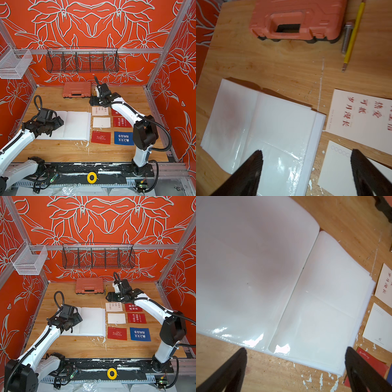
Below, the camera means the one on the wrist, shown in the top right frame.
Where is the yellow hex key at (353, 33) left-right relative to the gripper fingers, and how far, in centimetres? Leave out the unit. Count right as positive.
+10.6
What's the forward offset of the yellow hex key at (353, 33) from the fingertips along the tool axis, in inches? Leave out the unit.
9.3
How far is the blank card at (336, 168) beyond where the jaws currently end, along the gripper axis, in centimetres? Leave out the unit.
8.6
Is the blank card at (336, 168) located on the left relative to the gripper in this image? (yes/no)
No
